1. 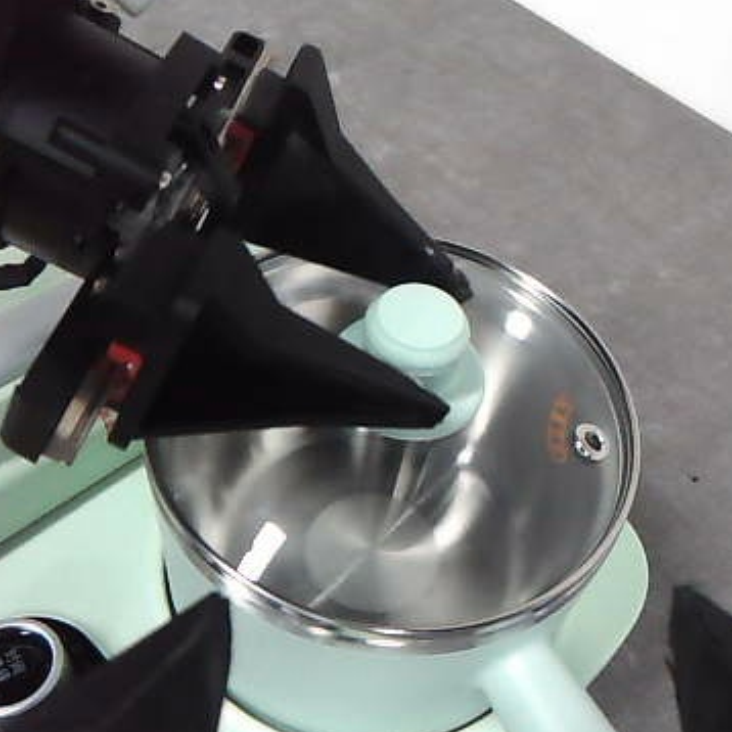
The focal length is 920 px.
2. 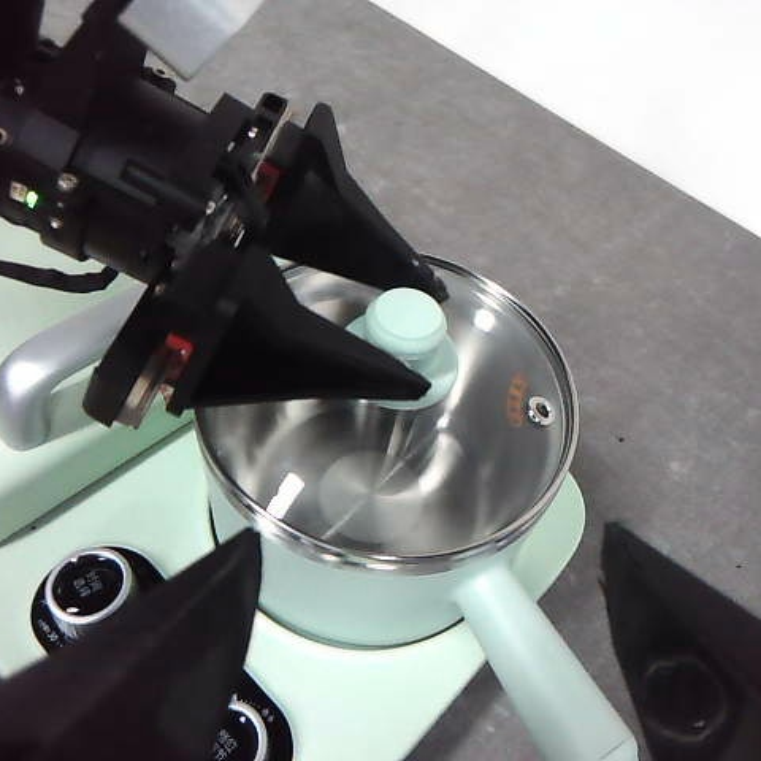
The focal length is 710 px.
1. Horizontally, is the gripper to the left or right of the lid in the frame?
Left
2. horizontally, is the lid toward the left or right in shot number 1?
Right
